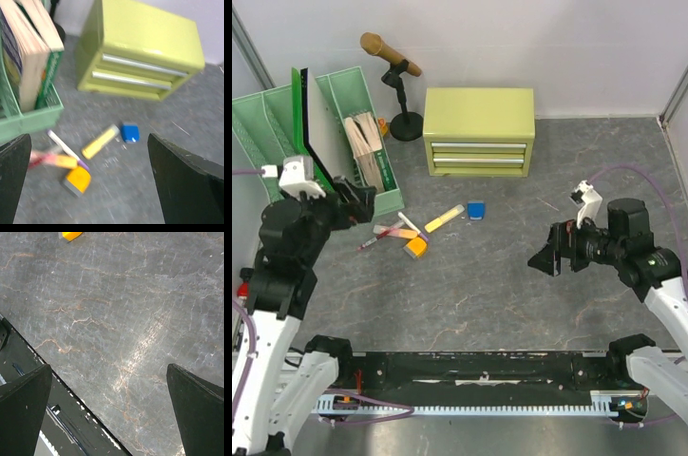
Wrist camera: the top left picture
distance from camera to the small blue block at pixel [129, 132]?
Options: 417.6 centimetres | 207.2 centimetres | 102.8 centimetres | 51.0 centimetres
51.0 centimetres
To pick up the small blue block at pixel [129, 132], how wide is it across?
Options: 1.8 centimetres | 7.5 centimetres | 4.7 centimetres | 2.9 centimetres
4.7 centimetres
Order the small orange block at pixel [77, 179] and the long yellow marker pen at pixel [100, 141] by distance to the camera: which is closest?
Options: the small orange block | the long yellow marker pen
the small orange block
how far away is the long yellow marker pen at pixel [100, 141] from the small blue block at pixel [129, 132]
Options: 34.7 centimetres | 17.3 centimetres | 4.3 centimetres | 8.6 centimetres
8.6 centimetres
